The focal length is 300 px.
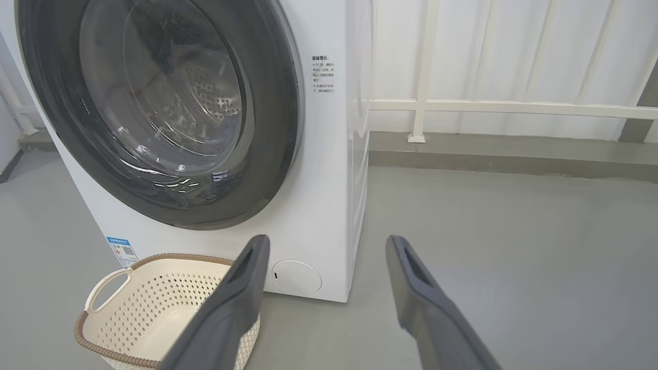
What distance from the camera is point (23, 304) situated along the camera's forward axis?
628 mm

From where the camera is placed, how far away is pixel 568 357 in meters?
0.496

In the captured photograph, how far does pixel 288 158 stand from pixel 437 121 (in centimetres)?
95.2

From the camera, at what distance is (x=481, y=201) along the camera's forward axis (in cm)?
95.1

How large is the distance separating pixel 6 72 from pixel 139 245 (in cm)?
144.1

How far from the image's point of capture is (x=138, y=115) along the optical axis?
507mm

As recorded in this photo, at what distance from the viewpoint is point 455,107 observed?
108.7cm

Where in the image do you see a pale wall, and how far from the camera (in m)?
[504,41], 0.995 m

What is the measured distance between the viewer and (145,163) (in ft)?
1.668

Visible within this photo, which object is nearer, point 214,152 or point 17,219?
point 214,152

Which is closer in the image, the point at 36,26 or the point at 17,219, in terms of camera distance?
the point at 36,26

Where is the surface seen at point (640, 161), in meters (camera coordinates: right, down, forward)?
(1.065, -0.080, 1.011)

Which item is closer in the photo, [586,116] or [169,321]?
[169,321]

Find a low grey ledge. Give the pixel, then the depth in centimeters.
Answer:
[534, 154], 109.3 centimeters

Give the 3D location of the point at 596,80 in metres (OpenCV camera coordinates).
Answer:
(0.905, -0.353, 1.015)

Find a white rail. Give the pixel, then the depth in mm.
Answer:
(534, 107), 1067 mm

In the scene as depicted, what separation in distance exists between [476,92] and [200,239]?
101.9 centimetres

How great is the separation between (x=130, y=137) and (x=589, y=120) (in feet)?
4.764

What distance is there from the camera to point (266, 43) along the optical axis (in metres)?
0.345

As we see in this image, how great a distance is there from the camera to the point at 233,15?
34.5 centimetres
